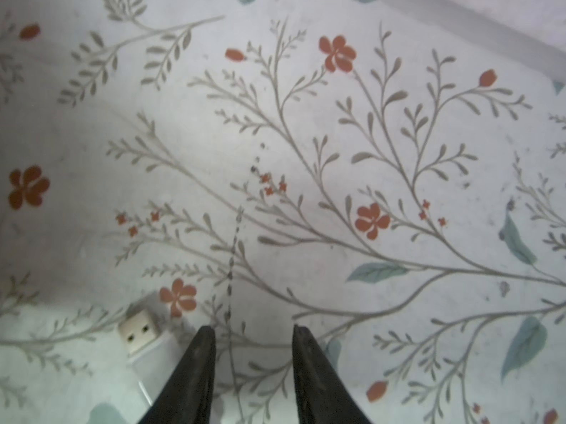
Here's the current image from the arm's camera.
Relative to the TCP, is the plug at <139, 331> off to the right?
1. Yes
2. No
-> 2. No
